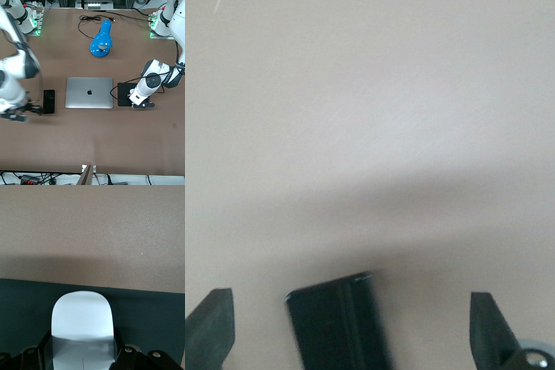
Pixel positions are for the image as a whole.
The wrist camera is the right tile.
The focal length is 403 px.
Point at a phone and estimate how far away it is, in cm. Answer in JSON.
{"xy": [343, 345], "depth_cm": 32.1}
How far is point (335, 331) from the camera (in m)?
0.321
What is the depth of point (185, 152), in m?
0.338
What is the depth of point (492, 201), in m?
0.321
